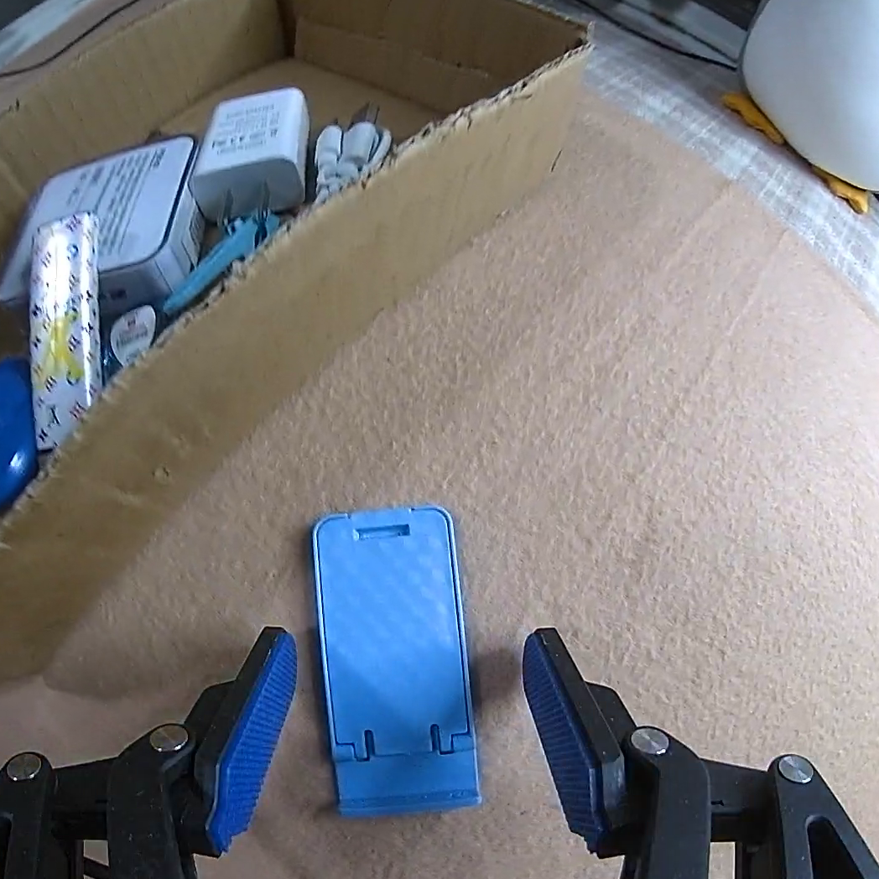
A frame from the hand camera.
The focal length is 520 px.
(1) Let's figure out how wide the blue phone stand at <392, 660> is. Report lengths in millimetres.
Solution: I'd put it at 37 millimetres.
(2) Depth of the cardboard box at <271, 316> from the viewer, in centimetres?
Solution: That's 10 centimetres.
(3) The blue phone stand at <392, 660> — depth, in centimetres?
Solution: Looks like 12 centimetres.
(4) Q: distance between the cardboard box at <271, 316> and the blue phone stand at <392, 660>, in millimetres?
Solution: Somewhere around 84 millimetres.
